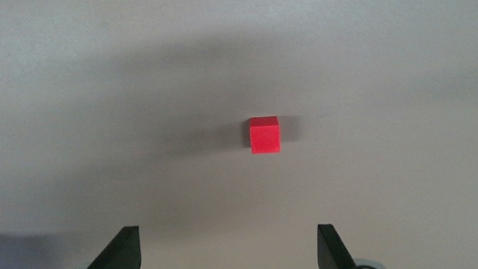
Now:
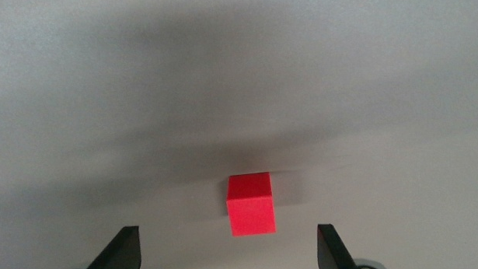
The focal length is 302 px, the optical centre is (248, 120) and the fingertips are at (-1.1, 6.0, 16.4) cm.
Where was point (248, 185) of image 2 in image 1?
[263, 120]
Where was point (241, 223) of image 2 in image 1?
[258, 143]
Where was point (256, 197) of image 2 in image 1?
[269, 126]
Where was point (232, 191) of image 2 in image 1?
[253, 123]
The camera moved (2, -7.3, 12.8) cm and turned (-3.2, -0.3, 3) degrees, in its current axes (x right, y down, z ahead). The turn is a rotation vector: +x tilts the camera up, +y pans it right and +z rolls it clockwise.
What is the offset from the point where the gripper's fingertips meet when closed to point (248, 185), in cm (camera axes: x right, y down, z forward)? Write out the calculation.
Match in image 1: (263, 120)
Lens distortion: small
With the camera's turn undone = (263, 120) rotated by (3.2, 0.3, -3) degrees = (264, 102)
Shift in y = 102 - 185 = -83 px
Pixels from centre = 102 - 120 = -18 px
Depth = (focal length * move down - pixels from centre * move ahead) / shift = (302 * (-7.3) - (-18) * 12.8) / (-83) = (-2204.6 - (-230.4)) / (-83) = -1974.2 / (-83) = 23.8 cm
Right of the camera = (x - centre x) * depth / focal length = (248 - 248) * 23.8 / 302 = 0.0 cm
Down from the camera = (y - centre y) * depth / focal length = (185 - 120) * 23.8 / 302 = 5.1 cm
From the fingertips = (right, down, depth) - fingertips = (0.0, 5.1, 23.8) - (-1.1, 6.0, 16.4) = (1.1, -0.9, 7.4) cm
Between the fingers? no
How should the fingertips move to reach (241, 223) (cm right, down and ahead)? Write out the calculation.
Match in image 1: (258, 143)
Lens distortion: small
With the camera's turn undone = (258, 143) rotated by (3.2, 0.3, -3) degrees = (260, 126)
Shift in y = 126 - 223 = -97 px
Pixels from centre = 126 - 120 = 6 px
Depth = (focal length * move down - pixels from centre * move ahead) / shift = (302 * (-7.3) - 6 * 12.8) / (-97) = (-2204.6 - 76.8) / (-97) = -2281.4 / (-97) = 23.5 cm
Right of the camera = (x - centre x) * depth / focal length = (241 - 248) * 23.5 / 302 = -0.5 cm
Down from the camera = (y - centre y) * depth / focal length = (223 - 120) * 23.5 / 302 = 8.0 cm
From the fingertips = (right, down, depth) - fingertips = (-0.5, 8.0, 23.5) - (-1.1, 6.0, 16.4) = (0.6, 2.0, 7.1) cm
Between the fingers? no
